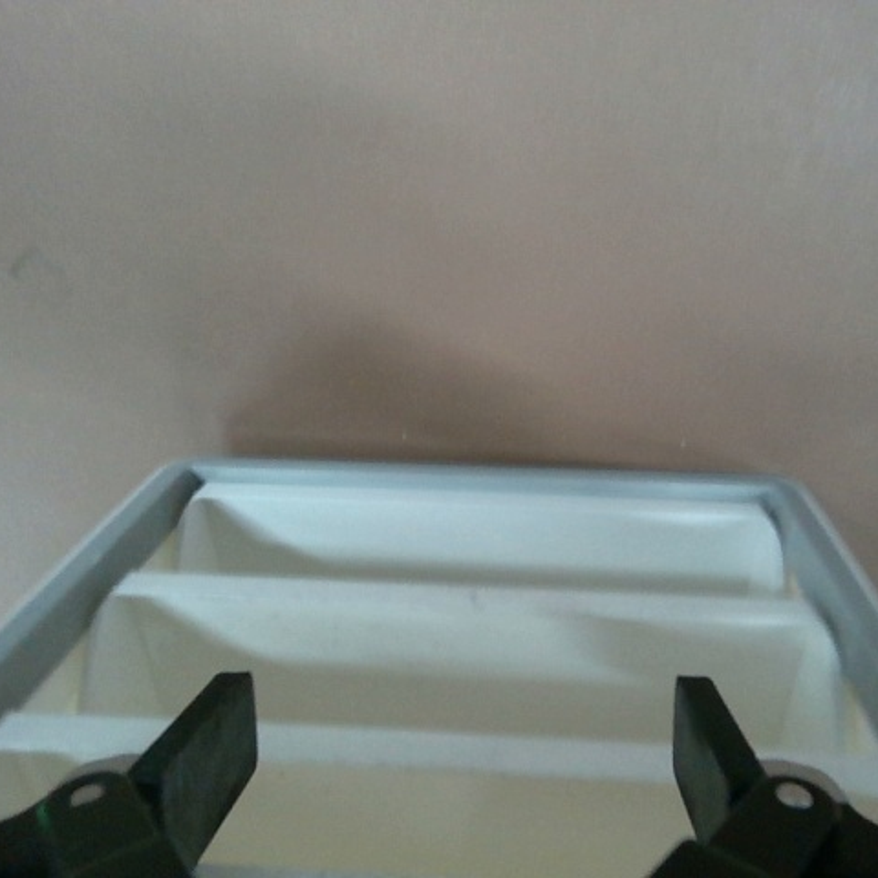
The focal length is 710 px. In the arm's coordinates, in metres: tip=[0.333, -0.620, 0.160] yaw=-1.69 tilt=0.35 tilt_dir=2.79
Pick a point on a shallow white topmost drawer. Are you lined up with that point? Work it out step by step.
Shallow white topmost drawer: at (471, 739)
Where the gripper would land: (516, 431)
Gap right in the picture ≈ -0.003 m
Gap up in the picture ≈ -0.028 m
Picture right, in the arm's axes = (cos(yaw), sin(yaw)) = (cos(-1.69), sin(-1.69)) = (-0.119, -0.993)
Picture up, in the arm's axes = (-sin(yaw), cos(yaw)) = (0.993, -0.119)
Move = gap right × picture right + gap up × picture up = -0.003 × (-0.119, -0.993) + (-0.028) × (0.993, -0.119) = (-0.027, 0.006) m
New position = tip + move = (0.333, -0.620) + (-0.027, 0.006) = (0.306, -0.614) m
Length of the move = √((-0.027)² + 0.006²) = 0.028 m
Lined up (within 0.02 m)? 0.028 ≥ 0.02, so no
